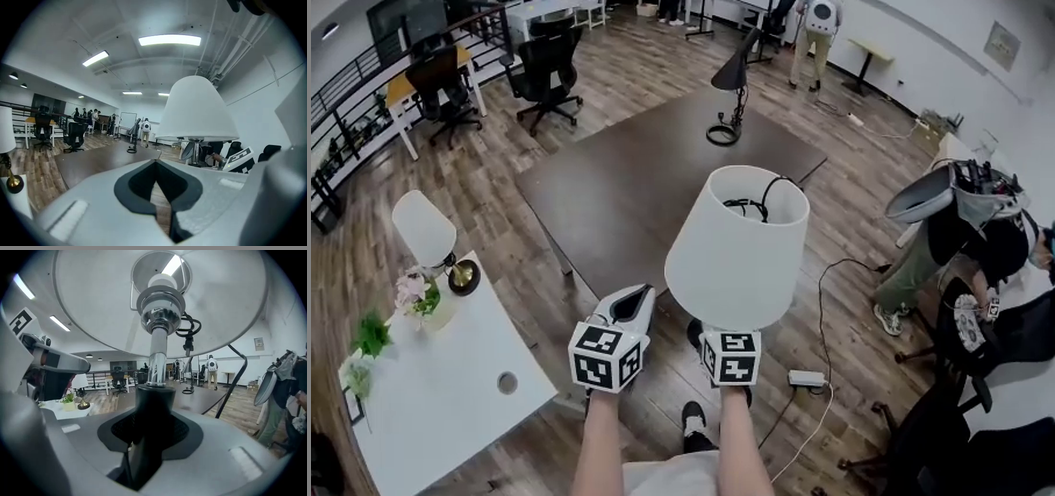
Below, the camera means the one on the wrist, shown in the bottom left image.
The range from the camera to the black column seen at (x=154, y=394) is 6 cm.
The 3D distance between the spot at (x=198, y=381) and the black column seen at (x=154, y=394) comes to 420 cm.
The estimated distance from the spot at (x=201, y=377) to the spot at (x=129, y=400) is 405 cm.
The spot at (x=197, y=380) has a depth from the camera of 359 cm.
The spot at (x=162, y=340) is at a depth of 8 cm.
